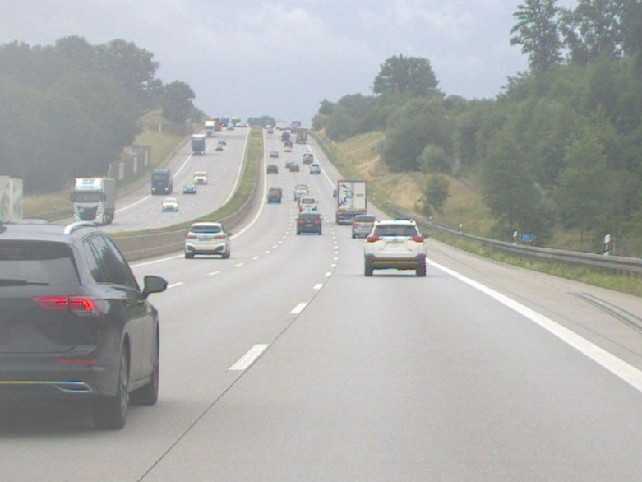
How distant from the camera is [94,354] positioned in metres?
17.3

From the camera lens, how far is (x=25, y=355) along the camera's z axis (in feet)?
56.3

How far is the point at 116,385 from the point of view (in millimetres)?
17956

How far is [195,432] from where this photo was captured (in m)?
19.7

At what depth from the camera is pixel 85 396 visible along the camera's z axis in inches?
672

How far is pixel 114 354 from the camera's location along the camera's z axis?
17.9m

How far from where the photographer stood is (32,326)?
1711 cm

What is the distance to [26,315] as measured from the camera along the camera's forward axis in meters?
17.1

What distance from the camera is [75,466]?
17079mm
